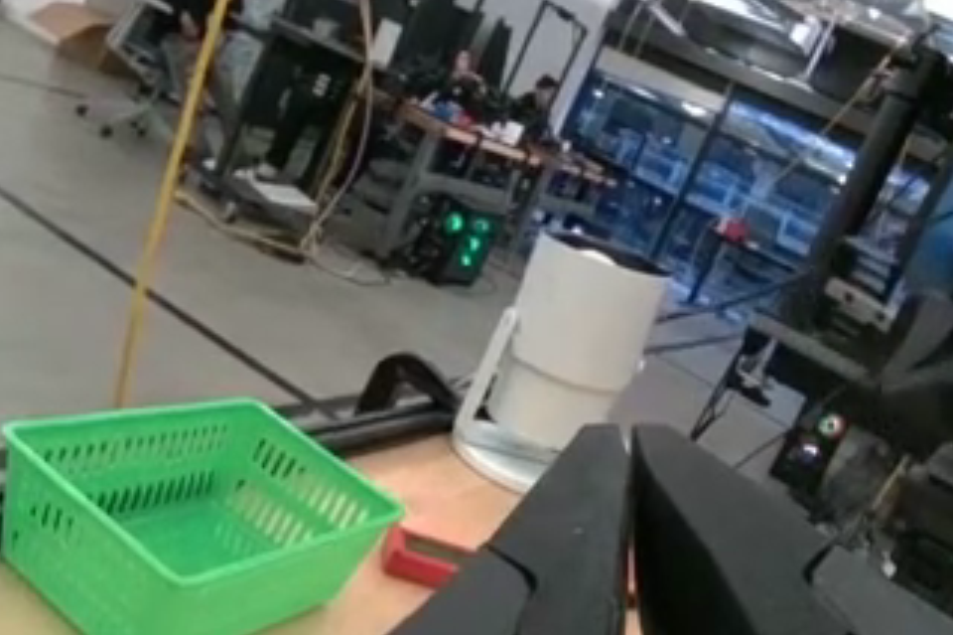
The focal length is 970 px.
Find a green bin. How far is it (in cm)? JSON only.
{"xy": [192, 520], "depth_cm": 47.6}
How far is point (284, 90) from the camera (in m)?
4.27
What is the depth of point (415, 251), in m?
4.49
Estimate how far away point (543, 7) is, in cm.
468.5
